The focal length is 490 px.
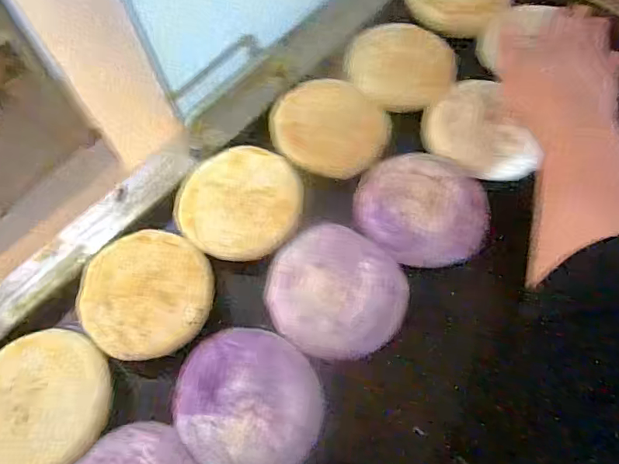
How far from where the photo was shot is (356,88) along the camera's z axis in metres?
0.466

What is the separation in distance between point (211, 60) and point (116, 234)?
186 millimetres

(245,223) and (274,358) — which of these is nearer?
(274,358)

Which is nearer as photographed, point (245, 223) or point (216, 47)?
point (245, 223)

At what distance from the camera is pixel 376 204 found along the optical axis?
1.356ft

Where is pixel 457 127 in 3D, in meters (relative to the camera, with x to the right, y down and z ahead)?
(0.134, -0.095, 0.446)

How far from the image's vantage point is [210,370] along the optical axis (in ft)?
1.163

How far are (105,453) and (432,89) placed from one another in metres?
0.409

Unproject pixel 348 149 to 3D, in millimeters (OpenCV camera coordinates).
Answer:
(34, -73, 432)

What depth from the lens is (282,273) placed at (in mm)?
392

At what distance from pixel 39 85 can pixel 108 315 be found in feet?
4.435

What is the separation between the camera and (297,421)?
0.342m

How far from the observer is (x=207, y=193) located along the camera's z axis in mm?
419

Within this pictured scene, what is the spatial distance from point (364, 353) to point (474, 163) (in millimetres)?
195

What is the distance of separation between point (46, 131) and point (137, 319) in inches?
55.20

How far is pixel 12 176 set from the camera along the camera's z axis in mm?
1497

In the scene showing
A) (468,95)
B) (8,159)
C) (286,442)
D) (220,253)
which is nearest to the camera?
(286,442)

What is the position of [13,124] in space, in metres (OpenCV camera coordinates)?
(-0.874, -0.316, 1.442)

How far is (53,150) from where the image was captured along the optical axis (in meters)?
1.577

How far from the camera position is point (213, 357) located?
0.358 metres

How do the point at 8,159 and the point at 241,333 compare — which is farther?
the point at 8,159

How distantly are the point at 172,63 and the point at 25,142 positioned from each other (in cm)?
131.1

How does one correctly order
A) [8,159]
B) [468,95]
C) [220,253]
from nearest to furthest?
[220,253] → [468,95] → [8,159]
